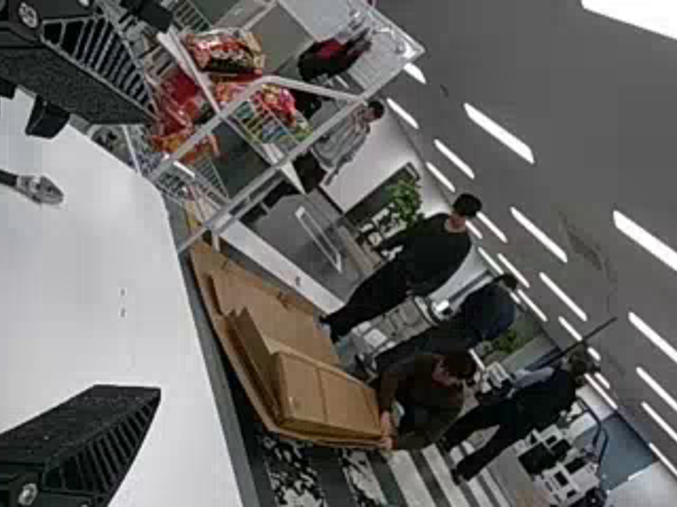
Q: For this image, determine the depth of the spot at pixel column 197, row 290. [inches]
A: 97.6 in.
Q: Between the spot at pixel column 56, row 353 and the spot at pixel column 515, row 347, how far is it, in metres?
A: 8.742 m.
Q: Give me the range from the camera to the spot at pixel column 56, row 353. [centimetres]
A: 45.4 cm.
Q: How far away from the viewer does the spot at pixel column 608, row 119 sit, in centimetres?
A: 339.0 cm.
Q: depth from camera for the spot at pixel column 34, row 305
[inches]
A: 18.6 in.
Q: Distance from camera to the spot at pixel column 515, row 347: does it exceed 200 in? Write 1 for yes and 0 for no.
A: 1
